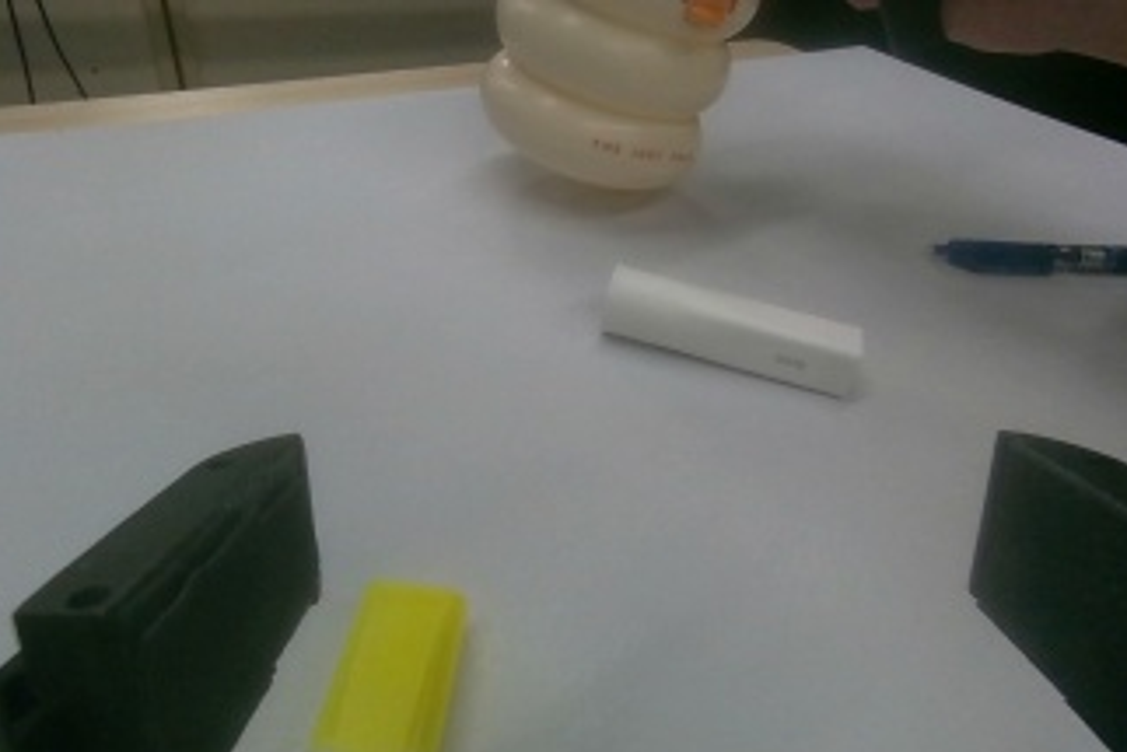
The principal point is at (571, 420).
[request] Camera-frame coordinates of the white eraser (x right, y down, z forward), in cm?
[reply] (5.8, -2.9, 25.8)
